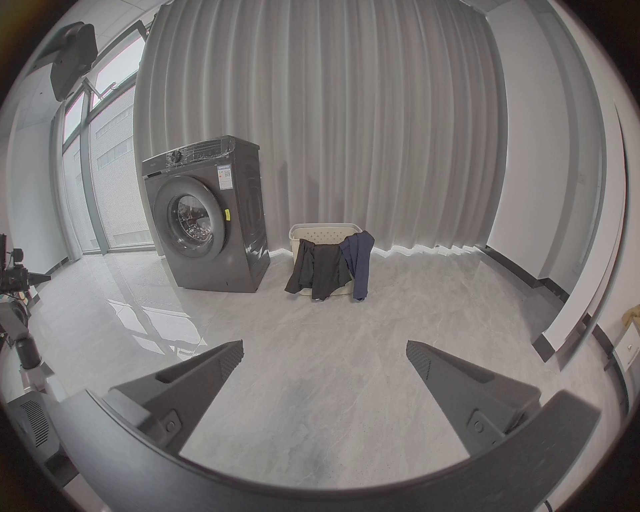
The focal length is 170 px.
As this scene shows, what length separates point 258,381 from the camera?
0.545 metres

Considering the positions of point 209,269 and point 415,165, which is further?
point 415,165

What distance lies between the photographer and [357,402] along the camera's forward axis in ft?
1.580

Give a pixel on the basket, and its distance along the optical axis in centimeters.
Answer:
(323, 235), 108.4 centimeters

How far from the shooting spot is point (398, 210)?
1.333 meters

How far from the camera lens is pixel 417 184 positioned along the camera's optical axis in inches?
49.39

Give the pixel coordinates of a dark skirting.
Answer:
[526,277]

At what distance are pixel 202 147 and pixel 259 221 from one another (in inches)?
21.78

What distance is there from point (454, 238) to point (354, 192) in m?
1.140

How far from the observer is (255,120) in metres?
0.982

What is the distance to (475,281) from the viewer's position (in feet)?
3.486

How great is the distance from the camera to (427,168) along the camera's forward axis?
45.69 inches

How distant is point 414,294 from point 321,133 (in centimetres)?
123.2

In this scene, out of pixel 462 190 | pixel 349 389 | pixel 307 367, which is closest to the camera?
pixel 349 389

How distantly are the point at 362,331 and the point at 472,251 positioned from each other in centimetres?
171.5

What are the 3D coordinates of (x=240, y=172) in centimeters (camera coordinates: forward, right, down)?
(76.9, -39.5, -41.5)

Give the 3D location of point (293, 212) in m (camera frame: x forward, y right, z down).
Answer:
(1.334, -0.211, -0.341)

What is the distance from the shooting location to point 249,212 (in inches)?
36.12
